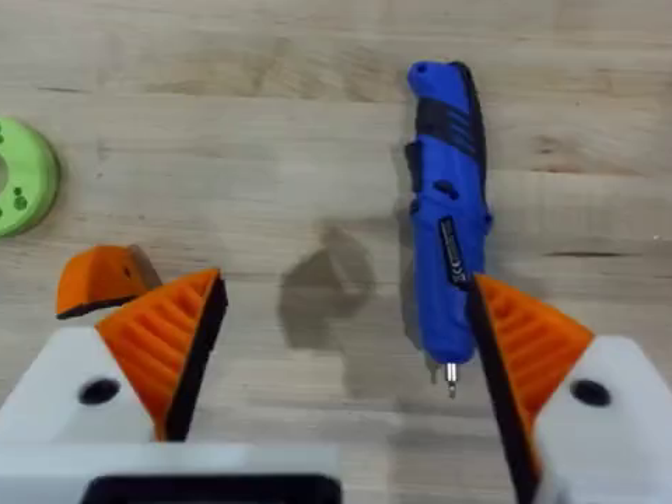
The range from the camera to the spot at pixel [171, 123] is thirty-eight centimetres.
The blue screwdriver at pixel [444, 210] is at a depth of thirty-three centimetres.
The distance of the blue screwdriver at pixel [444, 210] from the spot at pixel [205, 157] is about eighteen centimetres.
Along the camera's viewing axis, the spot at pixel [205, 157] is thirty-eight centimetres out.
From where the picture was taken, the spot at pixel [353, 396] is about thirty-eight centimetres away.
The range from the camera to the spot at pixel [174, 125] is thirty-eight centimetres.
